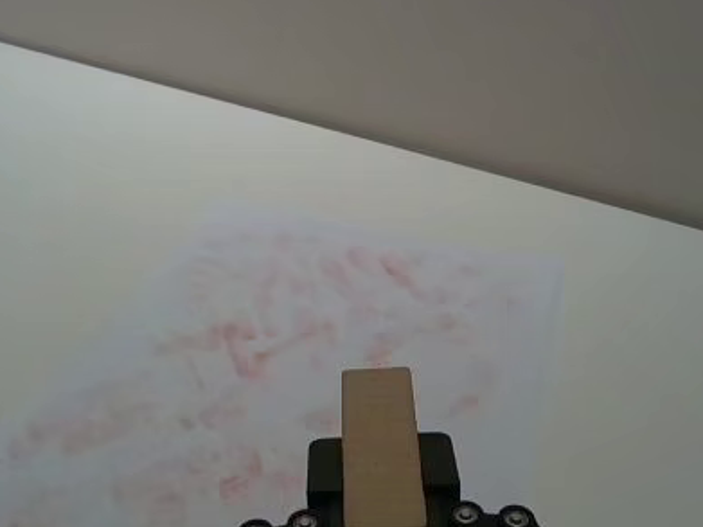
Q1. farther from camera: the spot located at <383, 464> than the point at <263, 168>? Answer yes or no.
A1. no

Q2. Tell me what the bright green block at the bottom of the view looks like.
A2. It's tan, not green, and looks like a plain bar.

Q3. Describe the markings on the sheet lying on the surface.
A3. The sheet has faint, patchy reddish smudges scattered across it.

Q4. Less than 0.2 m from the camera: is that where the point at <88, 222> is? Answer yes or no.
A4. no

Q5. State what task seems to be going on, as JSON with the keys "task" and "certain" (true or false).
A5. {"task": "holding a tan block over a sheet of paper, possibly to stamp or mark it", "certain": false}

